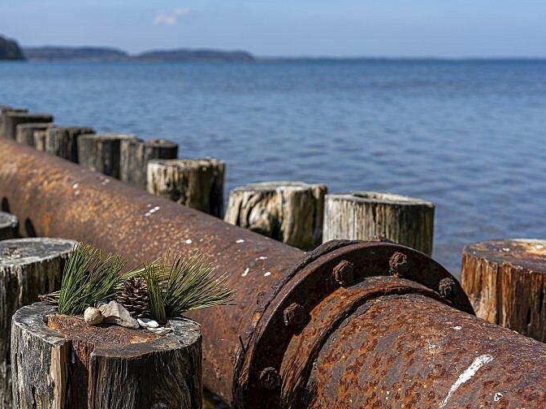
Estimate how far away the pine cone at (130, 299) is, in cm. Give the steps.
Edge pixels: (136, 276), (136, 317)
Actual size ≈ 13.7 cm
Size in pixels = 317 − 276 = 41 px
Focal length ≈ 730 px
Depth = focal length × actual size / size in pixels = 730 × 13.7 / 41 = 243.9 cm
